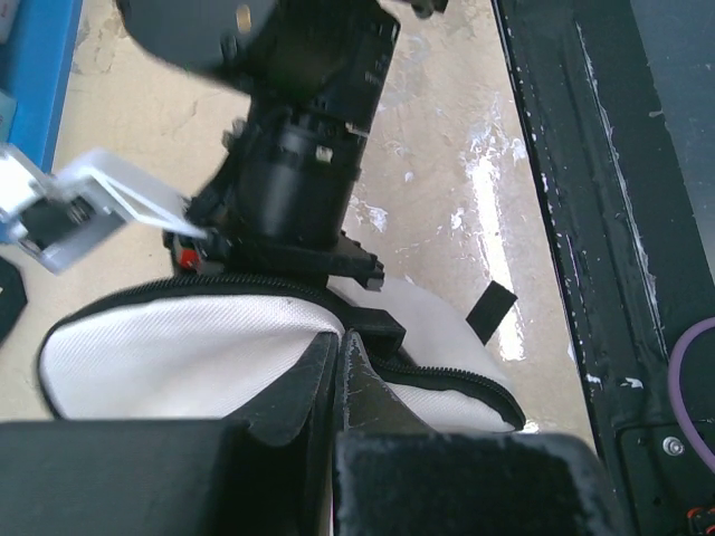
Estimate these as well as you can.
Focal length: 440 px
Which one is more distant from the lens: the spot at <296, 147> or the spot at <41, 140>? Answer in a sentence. The spot at <41, 140> is the more distant one.
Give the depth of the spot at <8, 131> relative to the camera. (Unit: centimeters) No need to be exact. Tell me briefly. About 45 cm.
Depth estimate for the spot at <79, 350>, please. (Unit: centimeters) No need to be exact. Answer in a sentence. The depth is 15 cm.
